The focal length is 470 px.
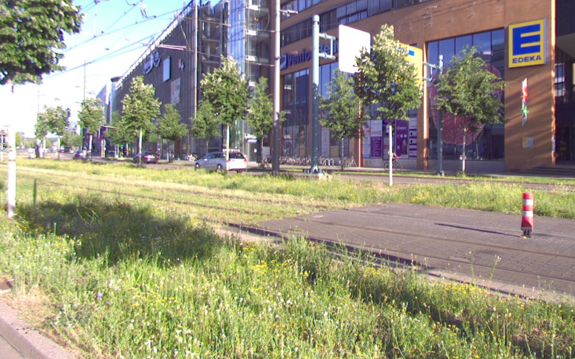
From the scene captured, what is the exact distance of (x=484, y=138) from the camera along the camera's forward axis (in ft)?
122

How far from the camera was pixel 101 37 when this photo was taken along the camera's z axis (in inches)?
688

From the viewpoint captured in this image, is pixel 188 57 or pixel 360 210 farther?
pixel 188 57

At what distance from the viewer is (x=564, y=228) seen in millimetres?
9383

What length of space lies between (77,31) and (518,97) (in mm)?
29602

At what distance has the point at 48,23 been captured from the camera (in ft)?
28.7

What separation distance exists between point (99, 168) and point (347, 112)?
1916cm

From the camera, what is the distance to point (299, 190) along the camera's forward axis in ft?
58.1

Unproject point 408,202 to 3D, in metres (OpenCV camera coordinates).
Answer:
(3.79, 0.71, 14.26)

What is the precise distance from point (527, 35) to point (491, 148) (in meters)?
10.6

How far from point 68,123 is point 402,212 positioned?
157 ft

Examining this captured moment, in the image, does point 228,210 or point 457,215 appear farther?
point 228,210

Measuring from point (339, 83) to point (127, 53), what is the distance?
1772cm

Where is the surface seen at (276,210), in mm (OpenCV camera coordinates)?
(-271, 822, 13139)

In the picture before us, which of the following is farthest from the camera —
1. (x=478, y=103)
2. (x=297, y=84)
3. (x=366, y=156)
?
(x=297, y=84)

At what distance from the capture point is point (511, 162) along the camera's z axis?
31706mm

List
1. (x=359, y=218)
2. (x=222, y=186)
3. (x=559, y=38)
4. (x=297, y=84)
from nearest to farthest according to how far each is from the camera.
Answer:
1. (x=359, y=218)
2. (x=222, y=186)
3. (x=559, y=38)
4. (x=297, y=84)

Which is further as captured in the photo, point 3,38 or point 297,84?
point 297,84

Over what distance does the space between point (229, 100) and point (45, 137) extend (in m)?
44.9

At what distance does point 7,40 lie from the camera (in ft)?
29.0

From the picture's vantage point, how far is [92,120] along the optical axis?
42982 mm

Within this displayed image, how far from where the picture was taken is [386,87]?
16.9m

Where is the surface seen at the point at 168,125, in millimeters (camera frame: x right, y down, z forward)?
(-14074, -6414, 57634)
